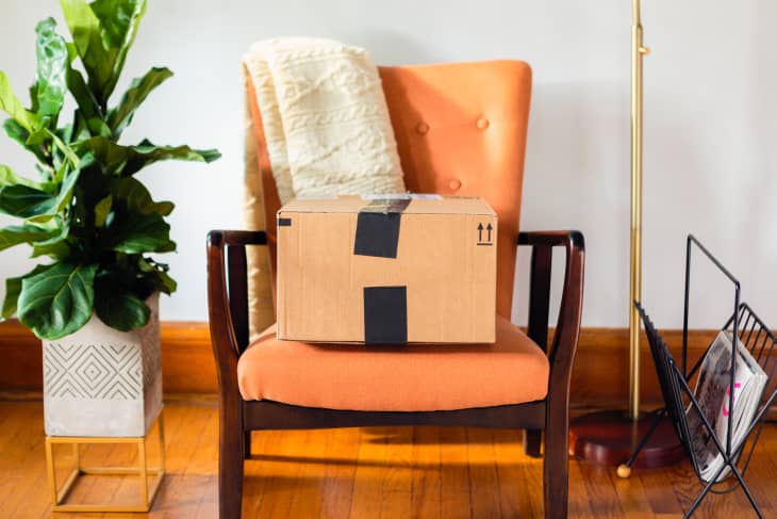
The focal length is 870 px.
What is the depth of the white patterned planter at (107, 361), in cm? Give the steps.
Endpoints: (156, 295), (46, 435)
Real span ~ 35.3 cm
Span in pixels = sqrt((156 - 46)**2 + (435 - 295)**2) = 178 px
Depth = focal length * real span / span in pixels = 870 * 35.3 / 178 = 172.5 cm
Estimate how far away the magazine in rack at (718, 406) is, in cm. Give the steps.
Endpoints: (746, 348), (701, 479)
Real span ~ 27.6 cm
Span in pixels = sqrt((746 - 701)**2 + (479 - 348)**2) = 139 px
Depth = focal length * real span / span in pixels = 870 * 27.6 / 139 = 172.7 cm
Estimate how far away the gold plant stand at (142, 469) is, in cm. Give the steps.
Endpoints: (46, 462), (165, 462)
Real span ~ 24.4 cm
Span in pixels = 165 - 46 = 119 px
Depth = focal length * real span / span in pixels = 870 * 24.4 / 119 = 178.4 cm
